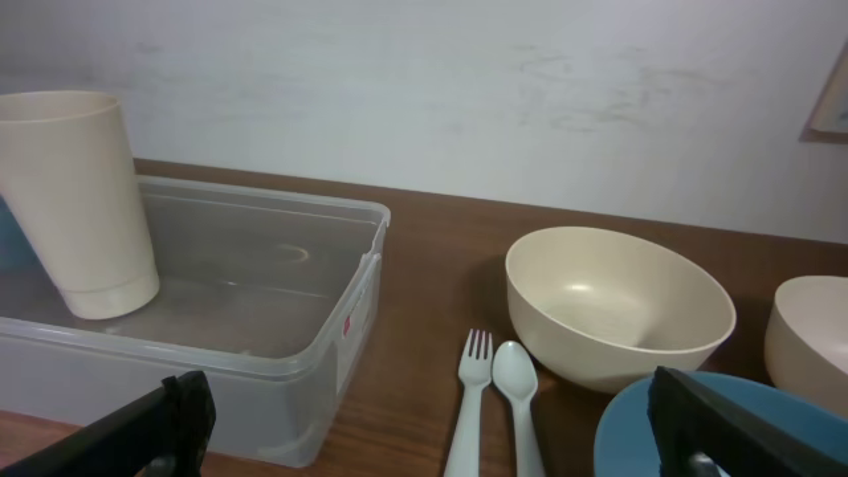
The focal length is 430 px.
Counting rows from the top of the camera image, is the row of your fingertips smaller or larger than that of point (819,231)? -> The row number is larger for the fingertips.
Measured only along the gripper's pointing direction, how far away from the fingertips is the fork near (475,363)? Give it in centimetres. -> The fork near (475,363): 18.8 centimetres.
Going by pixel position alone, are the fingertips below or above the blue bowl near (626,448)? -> The fingertips appear above the blue bowl near (626,448) in the 2D image.
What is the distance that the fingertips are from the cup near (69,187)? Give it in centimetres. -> About 33.0 centimetres straight-line.
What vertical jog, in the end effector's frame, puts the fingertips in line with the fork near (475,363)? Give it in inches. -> It's 6.1 inches down.
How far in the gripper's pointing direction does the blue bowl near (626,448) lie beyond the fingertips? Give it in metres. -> The blue bowl near (626,448) is 0.089 metres ahead.
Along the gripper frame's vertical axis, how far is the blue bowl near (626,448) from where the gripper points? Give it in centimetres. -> You'd move 12.5 centimetres down.
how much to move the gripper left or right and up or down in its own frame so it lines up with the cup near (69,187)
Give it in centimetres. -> Shift 24.9 centimetres left and 2.2 centimetres down.
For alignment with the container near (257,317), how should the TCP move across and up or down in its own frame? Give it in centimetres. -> Shift 14.3 centimetres left and 14.8 centimetres down.
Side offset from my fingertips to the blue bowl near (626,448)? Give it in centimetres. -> About 10.9 centimetres right.
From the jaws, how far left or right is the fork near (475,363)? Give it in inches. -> Should be 1.6 inches right.
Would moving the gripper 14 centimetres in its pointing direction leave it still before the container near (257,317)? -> Yes.
